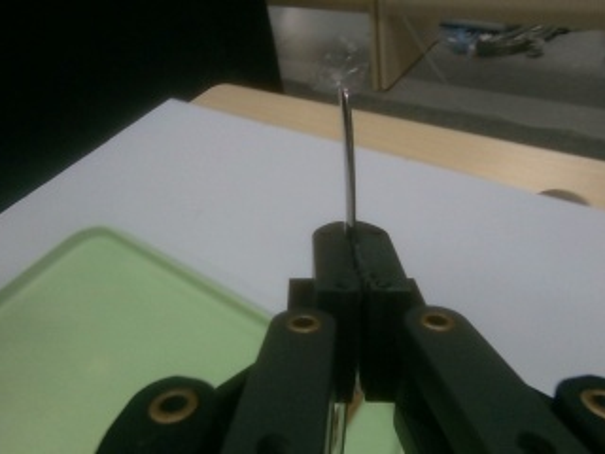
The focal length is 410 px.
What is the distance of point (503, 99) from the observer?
61.43 inches

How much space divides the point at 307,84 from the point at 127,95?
102.2 cm

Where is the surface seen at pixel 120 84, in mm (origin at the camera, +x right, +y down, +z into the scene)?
(-434, -341, 982)

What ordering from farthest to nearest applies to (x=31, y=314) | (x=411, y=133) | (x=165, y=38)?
(x=165, y=38) > (x=411, y=133) > (x=31, y=314)

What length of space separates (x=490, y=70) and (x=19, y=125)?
1.70 metres

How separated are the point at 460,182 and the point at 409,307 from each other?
35.3cm

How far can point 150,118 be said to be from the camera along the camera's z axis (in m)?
0.62

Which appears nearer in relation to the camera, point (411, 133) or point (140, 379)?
point (140, 379)

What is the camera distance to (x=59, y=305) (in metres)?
0.38

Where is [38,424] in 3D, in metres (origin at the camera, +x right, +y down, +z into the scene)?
(-0.191, 0.144, 0.300)

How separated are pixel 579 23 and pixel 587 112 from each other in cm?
29.6

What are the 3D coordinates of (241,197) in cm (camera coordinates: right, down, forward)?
(-6.6, -3.2, 44.7)

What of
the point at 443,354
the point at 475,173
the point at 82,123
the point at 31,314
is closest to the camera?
the point at 443,354

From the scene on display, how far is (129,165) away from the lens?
1.766 ft

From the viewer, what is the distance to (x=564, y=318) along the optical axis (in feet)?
0.92

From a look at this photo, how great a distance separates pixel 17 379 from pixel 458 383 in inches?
15.20

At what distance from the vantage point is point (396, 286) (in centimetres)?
7.8

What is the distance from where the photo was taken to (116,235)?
42.7 cm

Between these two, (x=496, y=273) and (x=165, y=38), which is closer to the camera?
(x=496, y=273)

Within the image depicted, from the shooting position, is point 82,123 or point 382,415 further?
point 82,123

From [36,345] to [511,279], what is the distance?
1.294 feet

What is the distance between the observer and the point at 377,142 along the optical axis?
1.643 ft

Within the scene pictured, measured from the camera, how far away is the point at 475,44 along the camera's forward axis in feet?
5.79
